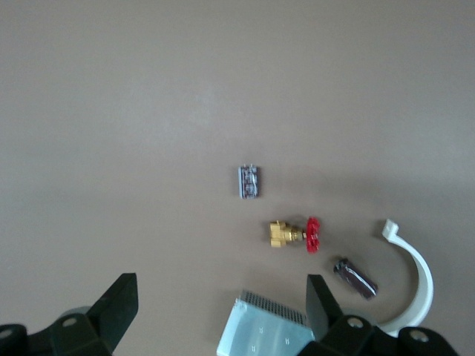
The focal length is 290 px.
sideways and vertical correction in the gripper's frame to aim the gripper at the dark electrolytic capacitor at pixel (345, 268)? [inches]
right 6.6 inches; down 3.6 inches
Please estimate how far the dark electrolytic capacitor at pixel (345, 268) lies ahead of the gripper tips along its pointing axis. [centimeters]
25.4 centimeters
